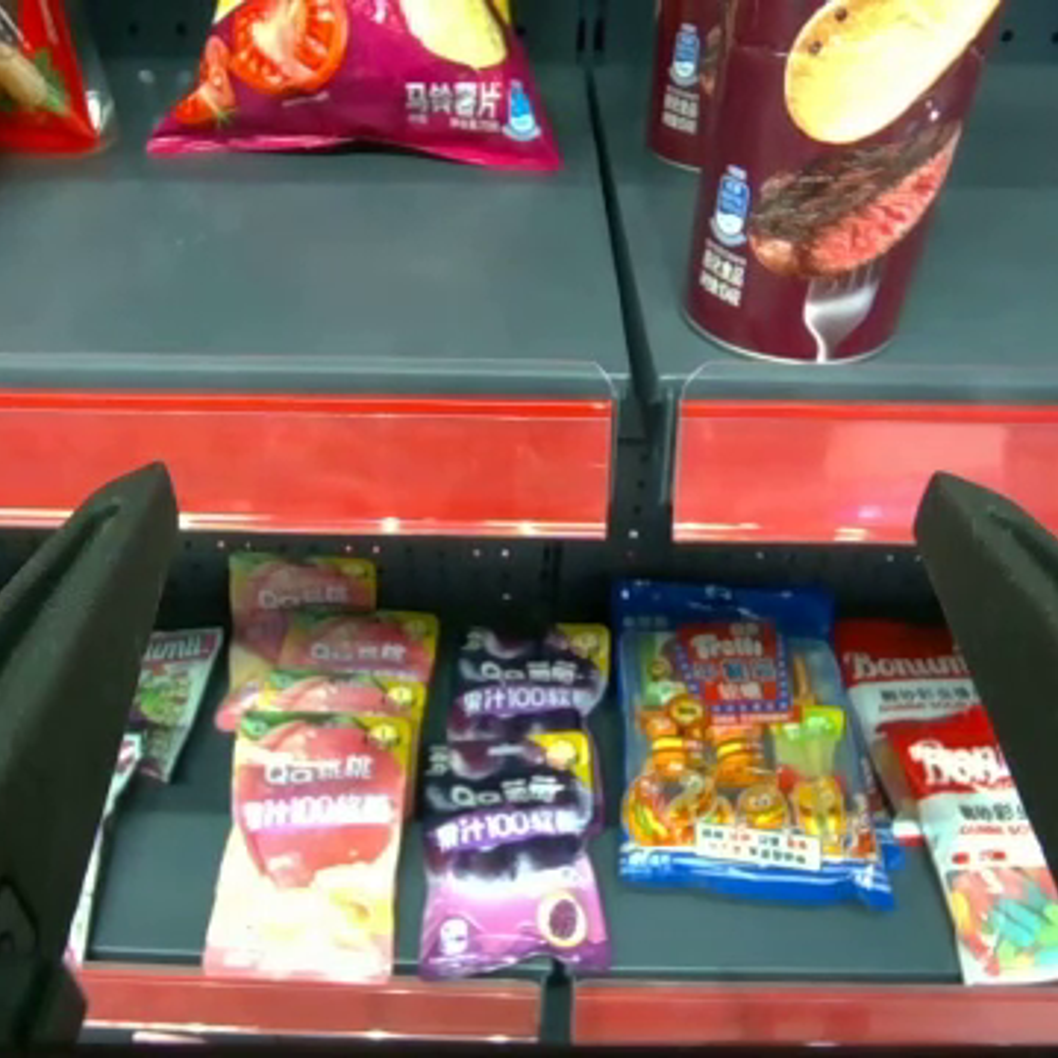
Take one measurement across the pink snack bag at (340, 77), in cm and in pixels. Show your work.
Actual span: about 13.0 cm
Opposite edges: (201, 72), (532, 86)
Span in the image = sqrt((532 - 201)^2 + (86 - 72)^2) = 331 px
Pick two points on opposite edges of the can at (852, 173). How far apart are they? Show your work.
Actual span: about 6.0 cm
Opposite edges: (709, 148), (938, 189)
Span in the image = sqrt((938 - 709)^2 + (189 - 148)^2) = 233 px
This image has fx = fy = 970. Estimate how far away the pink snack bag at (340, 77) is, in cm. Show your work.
Depth = focal length * actual span / span in the image = 970 * 13.0 / 331 = 38.1 cm
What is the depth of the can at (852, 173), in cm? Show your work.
Depth = focal length * actual span / span in the image = 970 * 6.0 / 233 = 25.0 cm
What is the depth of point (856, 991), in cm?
54.4
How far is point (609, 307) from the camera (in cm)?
30.9
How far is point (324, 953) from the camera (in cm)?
54.8
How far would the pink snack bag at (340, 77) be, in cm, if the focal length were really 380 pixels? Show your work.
Depth = focal length * actual span / span in the image = 380 * 13.0 / 331 = 14.9 cm
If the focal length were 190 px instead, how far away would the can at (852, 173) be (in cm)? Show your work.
Depth = focal length * actual span / span in the image = 190 * 6.0 / 233 = 4.9 cm
